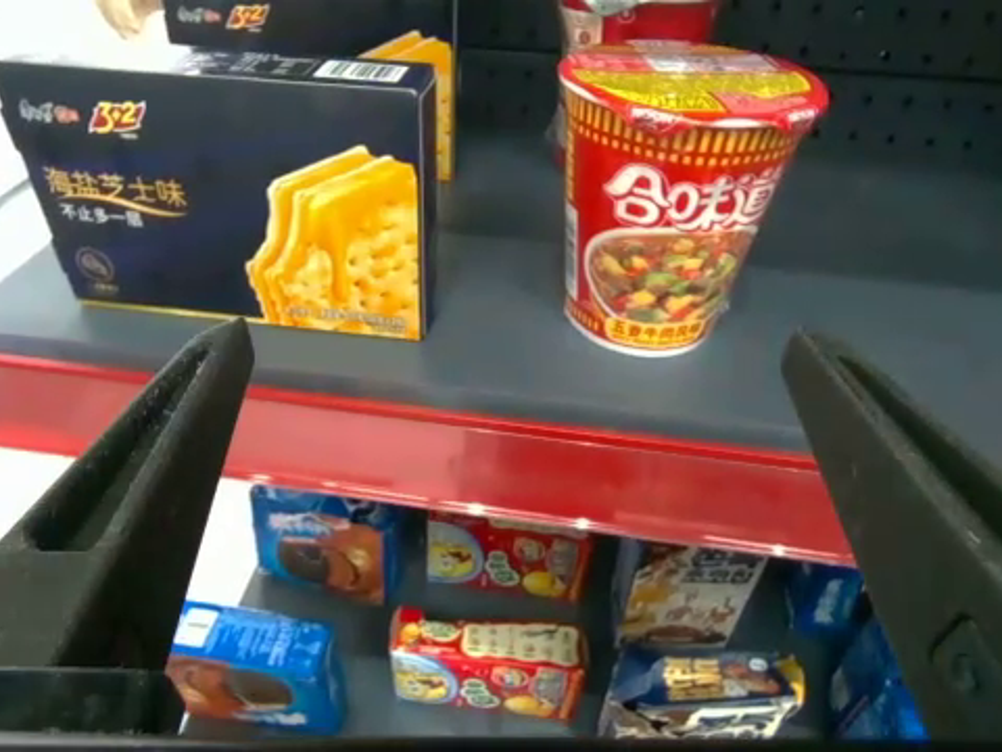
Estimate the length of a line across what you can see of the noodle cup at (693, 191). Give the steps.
Physical size: about 13.7 cm
Endpoints: (693, 44), (693, 345)
Size in pixels = 345 - 44 = 301 px
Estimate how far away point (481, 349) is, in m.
0.34
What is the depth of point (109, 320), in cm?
35.7
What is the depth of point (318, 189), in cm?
30.9
